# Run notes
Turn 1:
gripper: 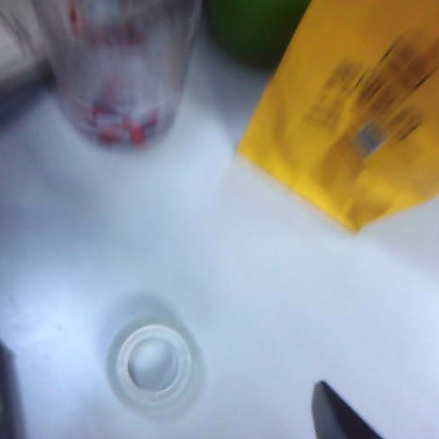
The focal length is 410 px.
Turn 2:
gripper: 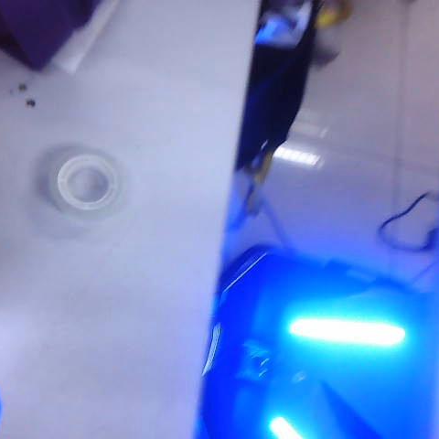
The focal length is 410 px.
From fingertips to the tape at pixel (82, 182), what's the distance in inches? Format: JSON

{"estimate_in": 8.1}

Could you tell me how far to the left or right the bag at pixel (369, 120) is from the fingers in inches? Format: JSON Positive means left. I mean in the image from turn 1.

{"left_in": -3.5}

